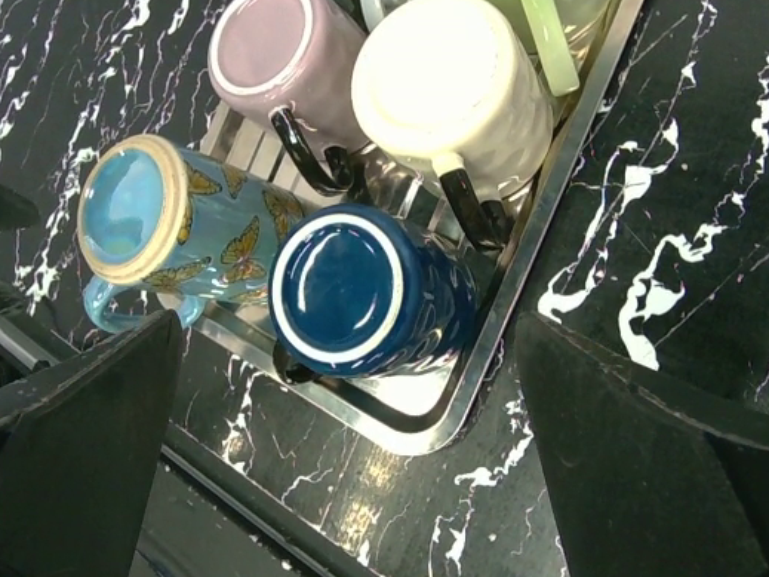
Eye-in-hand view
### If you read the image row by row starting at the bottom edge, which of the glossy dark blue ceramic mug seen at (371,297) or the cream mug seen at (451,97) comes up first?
The glossy dark blue ceramic mug

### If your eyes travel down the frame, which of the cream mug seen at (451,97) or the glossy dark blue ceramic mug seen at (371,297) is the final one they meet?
The glossy dark blue ceramic mug

